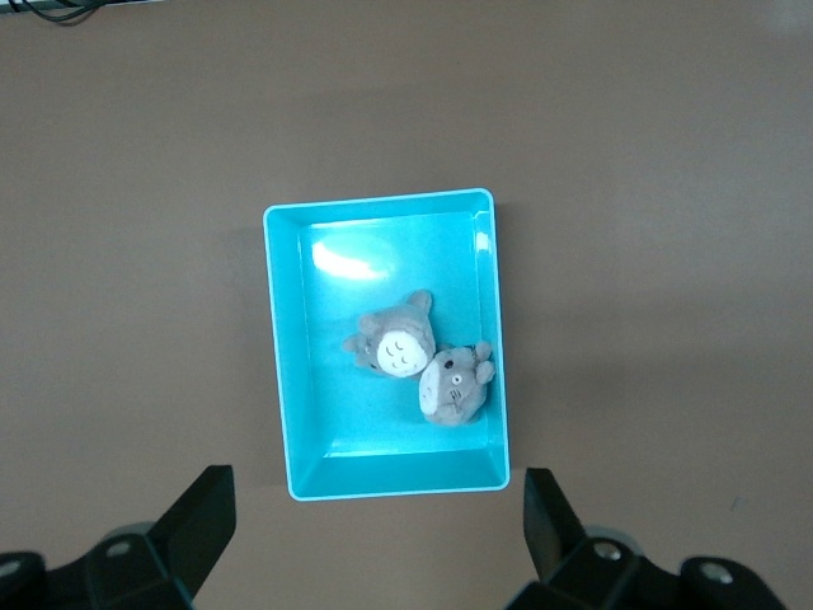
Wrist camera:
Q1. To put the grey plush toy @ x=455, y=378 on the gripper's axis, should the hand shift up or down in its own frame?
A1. down

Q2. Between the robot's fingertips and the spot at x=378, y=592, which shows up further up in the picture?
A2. the robot's fingertips

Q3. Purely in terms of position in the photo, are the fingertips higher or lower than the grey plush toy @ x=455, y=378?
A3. lower

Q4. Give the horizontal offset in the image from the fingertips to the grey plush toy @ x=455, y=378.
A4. 0.060 m right

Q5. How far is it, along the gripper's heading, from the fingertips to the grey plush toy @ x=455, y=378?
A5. 0.382 m

